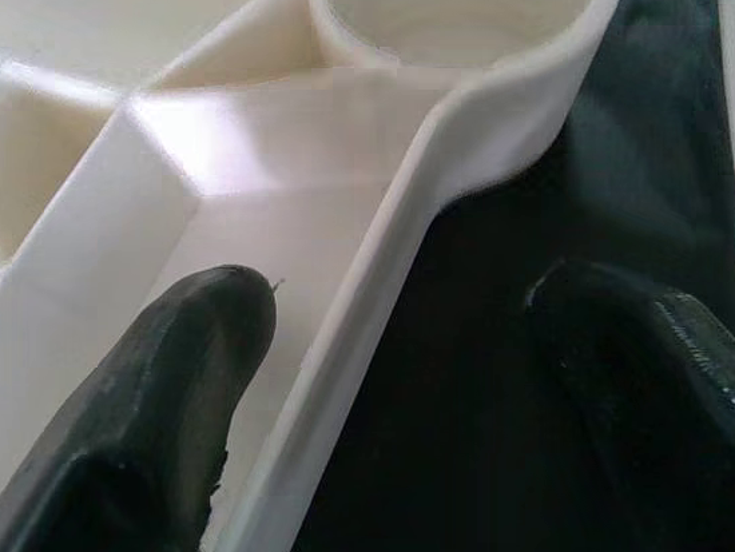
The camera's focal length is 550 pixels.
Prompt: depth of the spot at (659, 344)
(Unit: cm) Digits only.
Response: 7

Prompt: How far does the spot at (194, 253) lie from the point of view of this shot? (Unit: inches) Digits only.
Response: 5

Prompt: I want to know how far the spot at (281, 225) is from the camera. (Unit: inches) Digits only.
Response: 5

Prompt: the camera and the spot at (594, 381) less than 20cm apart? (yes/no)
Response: Yes

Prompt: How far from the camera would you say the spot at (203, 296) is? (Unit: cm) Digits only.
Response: 8

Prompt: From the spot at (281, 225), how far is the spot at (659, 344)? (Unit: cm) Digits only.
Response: 8

